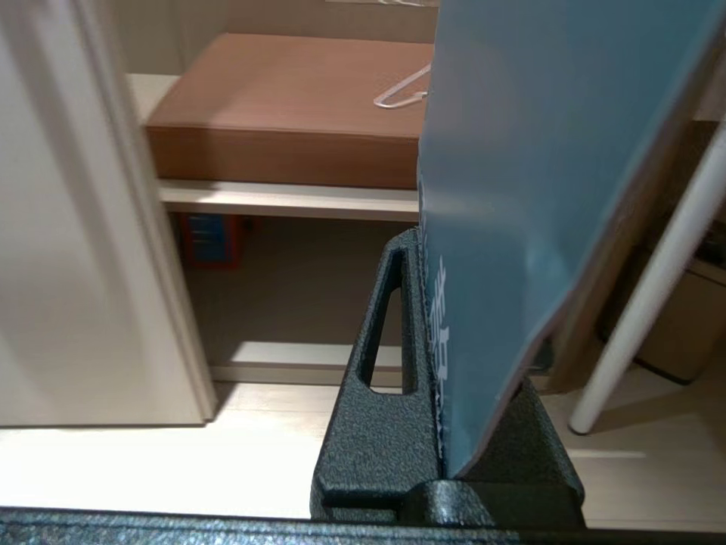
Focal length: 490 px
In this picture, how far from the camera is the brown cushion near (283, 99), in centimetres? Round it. around 76 centimetres
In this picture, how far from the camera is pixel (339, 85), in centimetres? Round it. around 81 centimetres
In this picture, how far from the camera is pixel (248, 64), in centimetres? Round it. around 87 centimetres
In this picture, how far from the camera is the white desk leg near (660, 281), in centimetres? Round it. around 67 centimetres
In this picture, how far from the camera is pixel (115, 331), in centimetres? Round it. around 75 centimetres
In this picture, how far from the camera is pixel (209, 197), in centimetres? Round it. around 72 centimetres
